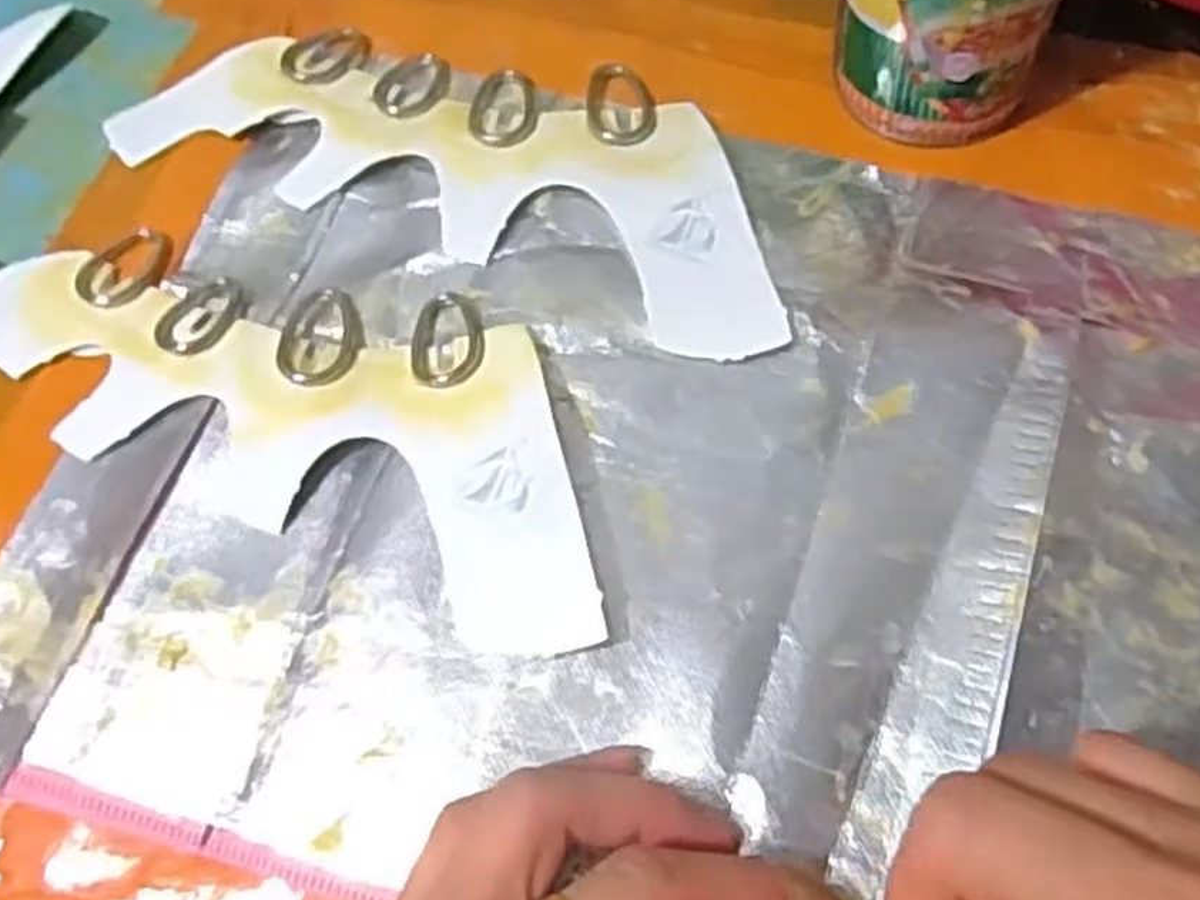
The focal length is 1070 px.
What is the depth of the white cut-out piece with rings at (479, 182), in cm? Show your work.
Edge pixels: (117, 113), (786, 346)
Physical size ≈ 21.5 cm
Size in the image = √((786 - 117)² + (346 - 113)²) = 708 px
Distance = focal length · physical size / size in the image = 1070 · 21.5 / 708 = 32.5 cm
